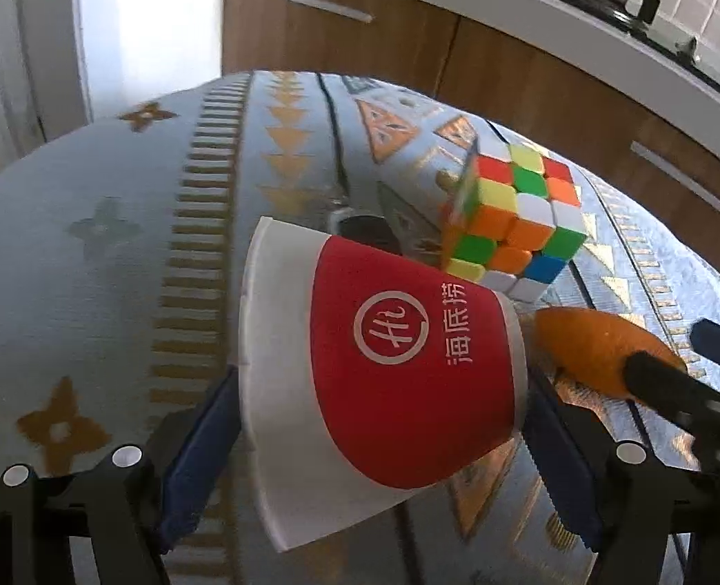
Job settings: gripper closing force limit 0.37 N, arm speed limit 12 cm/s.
Q1. Work out how far the point located at 590,348 is from the camera's viewpoint. Use inches. Reply in plain English.
A1. Depth: 6.7 inches.

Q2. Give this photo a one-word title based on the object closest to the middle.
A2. Cup

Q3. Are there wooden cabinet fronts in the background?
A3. Yes, wooden cabinet fronts with metal handles can be seen in the background.

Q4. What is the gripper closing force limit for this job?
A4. The gripper closing force limit is 0.37 N.

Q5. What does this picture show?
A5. A red and white paper cup lies on its side between gripper fingers over a patterned tablecloth, with a colourful puzzle cube and an orange object behind it.

